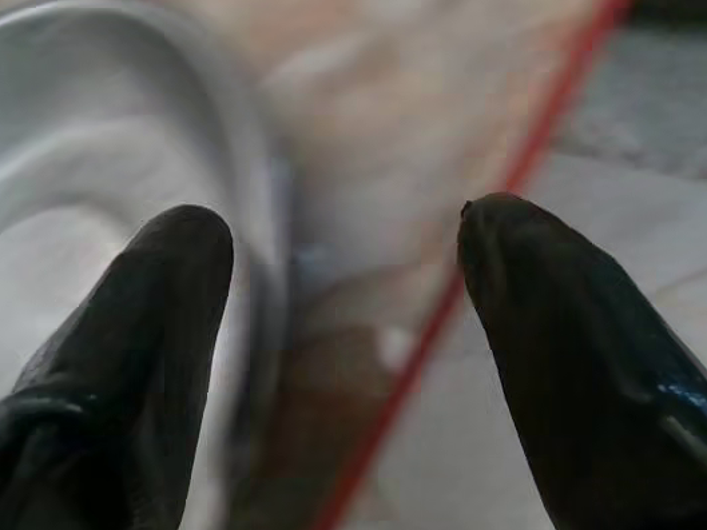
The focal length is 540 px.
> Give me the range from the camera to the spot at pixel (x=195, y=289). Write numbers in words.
Seven centimetres.
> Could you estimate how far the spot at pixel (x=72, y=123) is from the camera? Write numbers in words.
Seventeen centimetres.
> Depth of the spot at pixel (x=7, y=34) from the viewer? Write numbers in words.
Sixteen centimetres.
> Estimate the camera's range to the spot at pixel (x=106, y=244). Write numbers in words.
Sixteen centimetres.
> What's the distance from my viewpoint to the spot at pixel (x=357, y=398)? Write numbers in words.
Eleven centimetres.
